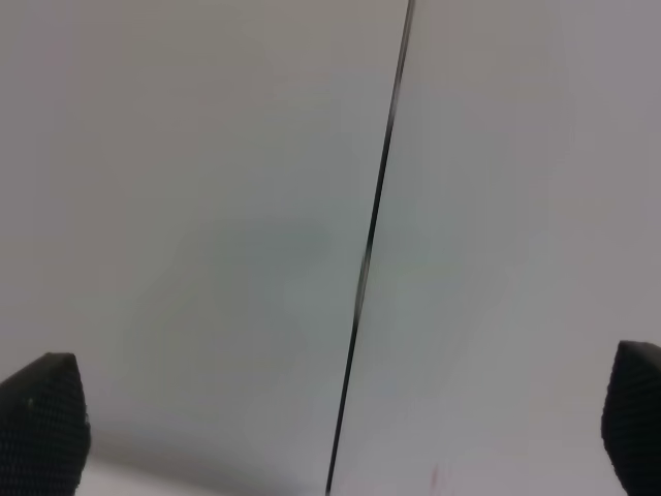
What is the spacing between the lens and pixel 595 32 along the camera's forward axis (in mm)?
241
